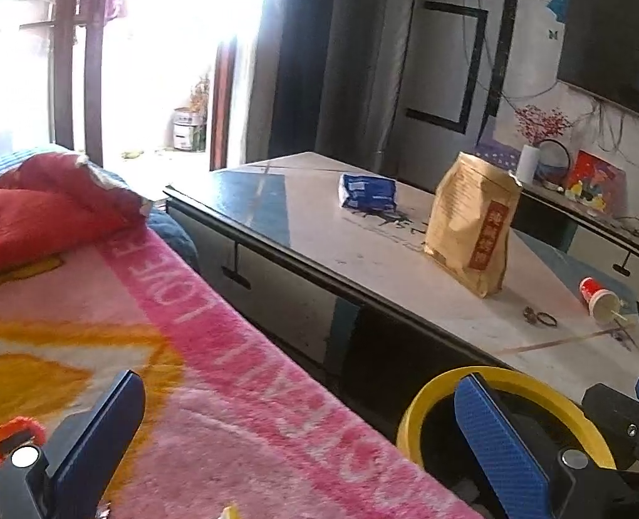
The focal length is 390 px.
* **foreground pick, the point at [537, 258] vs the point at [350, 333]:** the point at [350, 333]
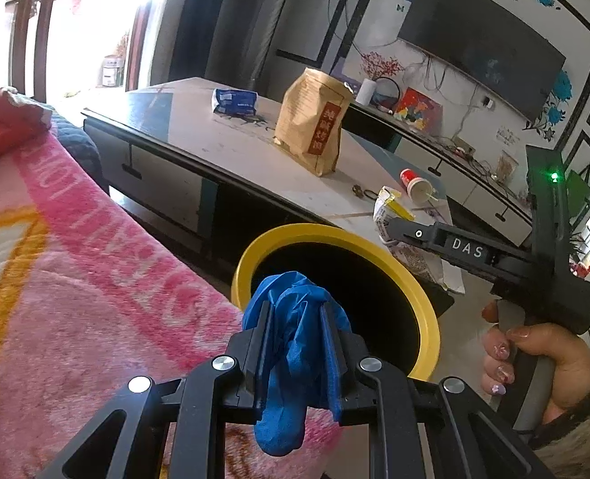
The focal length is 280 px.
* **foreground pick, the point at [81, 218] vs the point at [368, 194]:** the point at [81, 218]
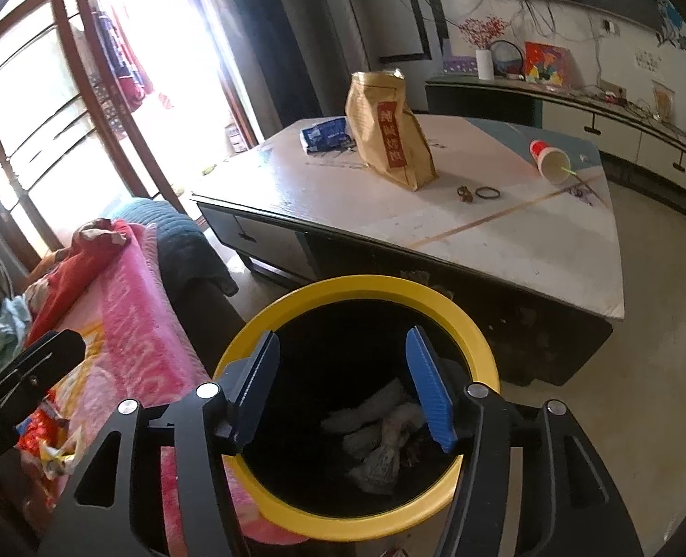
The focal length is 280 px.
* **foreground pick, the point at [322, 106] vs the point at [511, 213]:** the point at [511, 213]
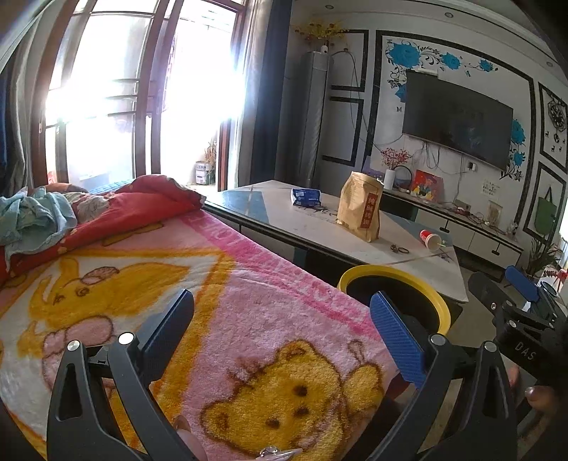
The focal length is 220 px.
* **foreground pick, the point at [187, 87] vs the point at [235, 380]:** the point at [235, 380]
